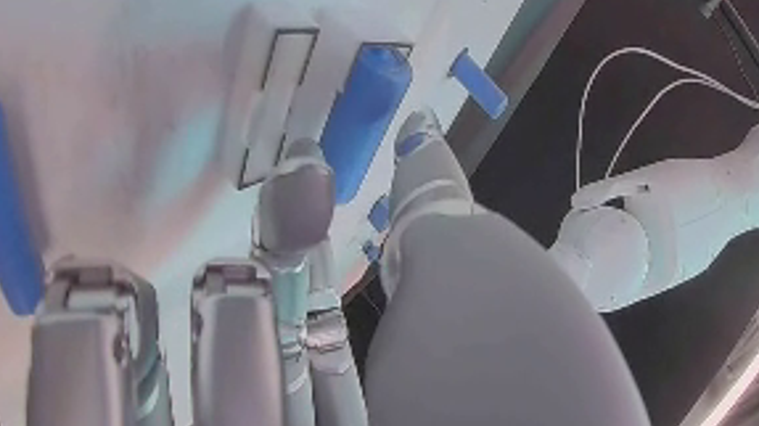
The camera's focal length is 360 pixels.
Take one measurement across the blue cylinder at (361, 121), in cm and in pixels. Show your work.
Physical size ≈ 2.2 cm
Edges: (333, 108), (383, 132)
Apparent size = √((383 - 333)² + (132 - 108)²) = 55 px
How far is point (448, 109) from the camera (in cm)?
30.2
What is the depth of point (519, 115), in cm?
66.8
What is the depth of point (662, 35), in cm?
49.3
